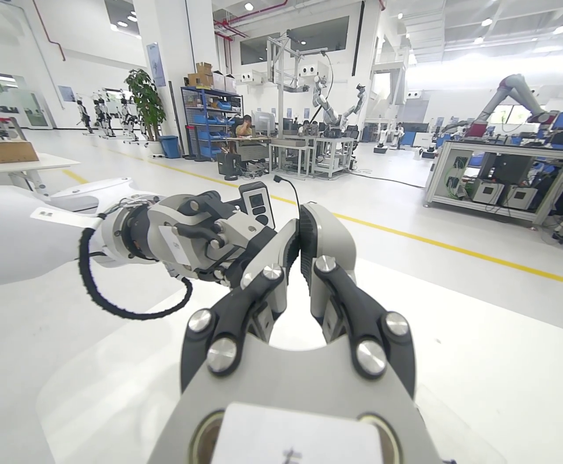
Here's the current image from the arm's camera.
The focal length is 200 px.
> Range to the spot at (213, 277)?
Roughly 0.17m.
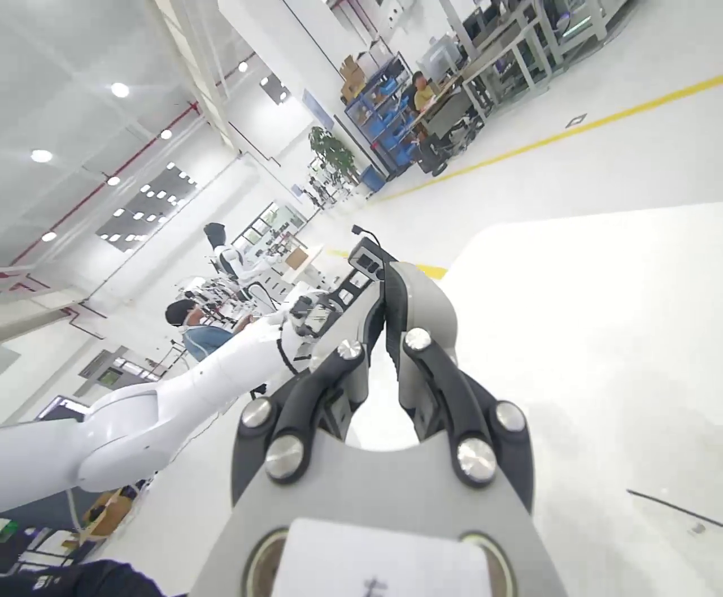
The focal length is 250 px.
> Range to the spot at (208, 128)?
Roughly 5.67m.
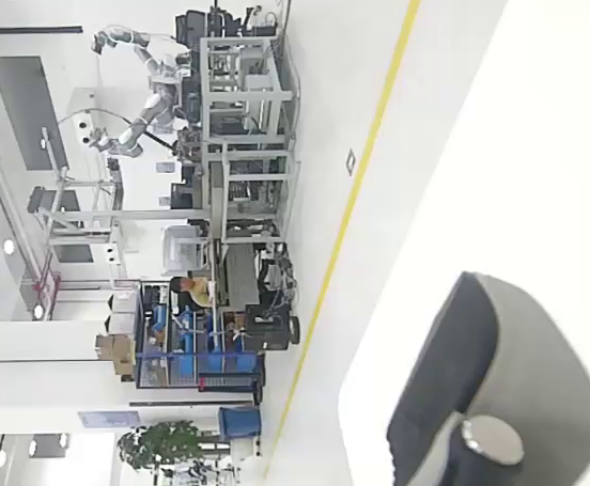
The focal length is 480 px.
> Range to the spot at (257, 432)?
Roughly 5.57m.
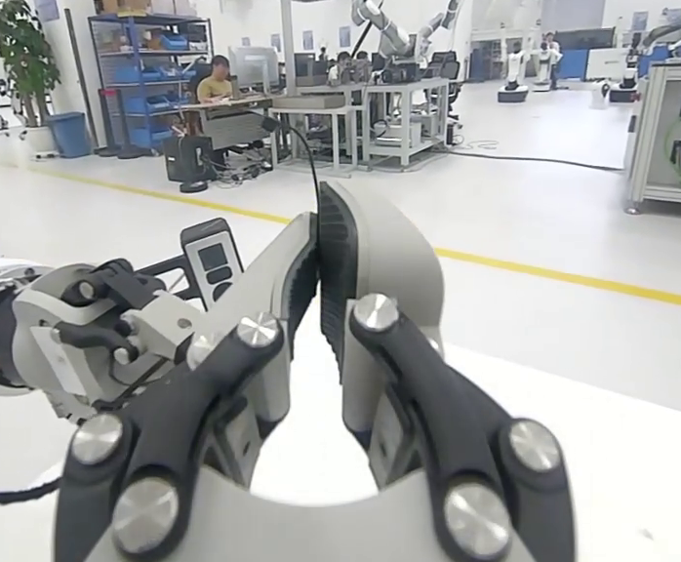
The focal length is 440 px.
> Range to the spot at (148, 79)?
Roughly 4.30m.
